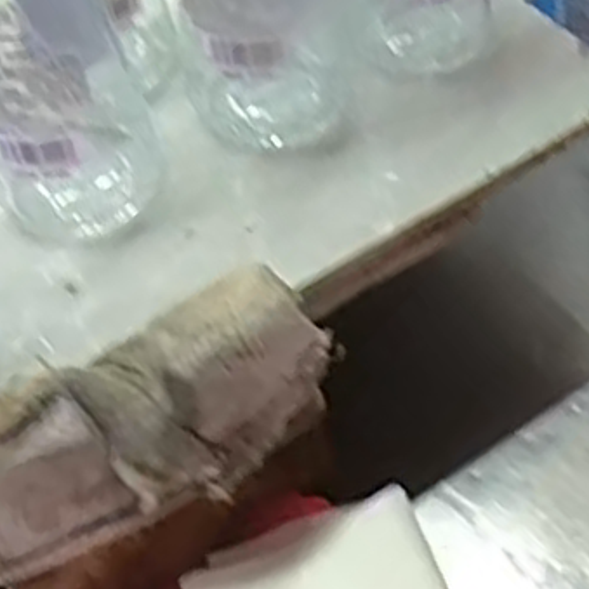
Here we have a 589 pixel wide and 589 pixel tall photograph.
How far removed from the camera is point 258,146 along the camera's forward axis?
0.451 metres

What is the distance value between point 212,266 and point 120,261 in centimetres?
3.7

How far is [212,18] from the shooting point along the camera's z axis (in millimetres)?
404

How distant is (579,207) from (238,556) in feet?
0.911

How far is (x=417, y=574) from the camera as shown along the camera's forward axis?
39.5cm

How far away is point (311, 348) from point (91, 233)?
0.110 meters

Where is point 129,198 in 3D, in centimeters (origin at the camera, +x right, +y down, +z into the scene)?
(-6.5, -3.8, 43.8)

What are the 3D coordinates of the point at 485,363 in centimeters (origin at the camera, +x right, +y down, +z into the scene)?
(11.6, 4.1, 68.1)

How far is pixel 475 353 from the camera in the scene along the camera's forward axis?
2.278 feet

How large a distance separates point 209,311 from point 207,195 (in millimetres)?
85

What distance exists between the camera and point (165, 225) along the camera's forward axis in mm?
438

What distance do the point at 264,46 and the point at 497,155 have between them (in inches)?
4.11

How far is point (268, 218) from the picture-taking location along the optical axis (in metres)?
0.431

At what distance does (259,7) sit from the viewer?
396mm

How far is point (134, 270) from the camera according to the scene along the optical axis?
424 millimetres

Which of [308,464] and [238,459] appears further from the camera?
[308,464]

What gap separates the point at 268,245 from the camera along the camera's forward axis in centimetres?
42.4

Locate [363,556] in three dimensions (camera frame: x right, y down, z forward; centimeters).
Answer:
(2.4, 8.9, 39.8)

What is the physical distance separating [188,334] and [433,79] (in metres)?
0.171
